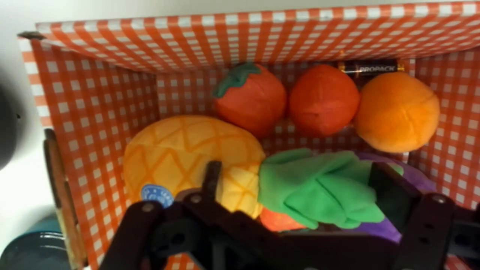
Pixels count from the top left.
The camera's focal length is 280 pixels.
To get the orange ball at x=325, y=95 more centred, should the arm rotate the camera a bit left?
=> No.
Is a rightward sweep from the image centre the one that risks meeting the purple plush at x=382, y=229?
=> Yes.
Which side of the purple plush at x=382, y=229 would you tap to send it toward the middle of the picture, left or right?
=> Right.
